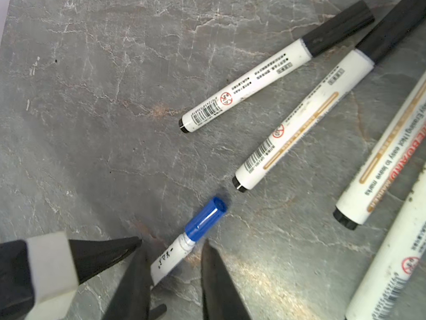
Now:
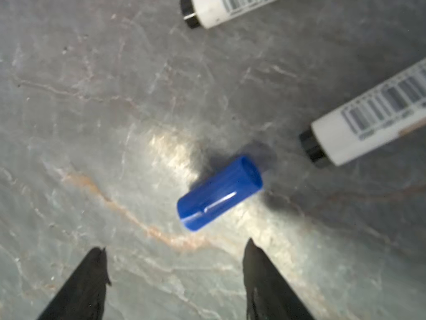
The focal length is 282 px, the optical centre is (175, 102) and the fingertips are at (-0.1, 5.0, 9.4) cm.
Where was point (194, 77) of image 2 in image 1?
[191, 156]
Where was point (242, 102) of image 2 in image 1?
[212, 166]
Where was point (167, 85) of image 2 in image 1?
[180, 162]
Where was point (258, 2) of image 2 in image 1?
[207, 119]
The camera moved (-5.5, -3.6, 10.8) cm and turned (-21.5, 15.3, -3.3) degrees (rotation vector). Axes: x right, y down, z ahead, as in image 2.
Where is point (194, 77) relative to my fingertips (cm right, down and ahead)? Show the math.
Same point in image 1: (191, 156)
Lens distortion: small
Without the rotation = (191, 156) rotated by (21.5, -15.3, 3.3) degrees = (114, 47)
Disparity in x = 114 - 194 = -80 px
Pixels from centre = 114 - 175 = -61 px
Depth = (focal length * move right - pixels from centre * move ahead) / disparity = (282 * (-5.5) - (-61) * 10.8) / (-80) = (-1551 - (-658.8)) / (-80) = -892.2 / (-80) = 11.2 cm
Right of the camera = (x - centre x) * depth / focal length = (194 - 175) * 11.2 / 282 = 0.8 cm
Down from the camera = (y - centre y) * depth / focal length = (77 - 102) * 11.2 / 282 = -1.0 cm
Offset = (right, down, depth) - fingertips = (0.8, -1.0, 11.2) - (-0.1, 5.0, 9.4) = (0.9, -6.0, 1.8) cm
Would closing now pinch that exact spot? no
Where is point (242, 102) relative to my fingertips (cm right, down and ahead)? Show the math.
Same point in image 1: (212, 166)
Lens distortion: small
Without the rotation = (212, 166) rotated by (21.5, -15.3, 3.3) degrees = (135, 58)
Disparity in x = 135 - 242 = -107 px
Pixels from centre = 135 - 175 = -40 px
Depth = (focal length * move right - pixels from centre * move ahead) / disparity = (282 * (-5.5) - (-40) * 10.8) / (-107) = (-1551 - (-432)) / (-107) = -1119 / (-107) = 10.5 cm
Right of the camera = (x - centre x) * depth / focal length = (242 - 175) * 10.5 / 282 = 2.5 cm
Down from the camera = (y - centre y) * depth / focal length = (102 - 102) * 10.5 / 282 = 0.0 cm
Offset = (right, down, depth) - fingertips = (2.5, 0.0, 10.5) - (-0.1, 5.0, 9.4) = (2.6, -5.0, 1.1) cm
Would closing now pinch that exact spot? no
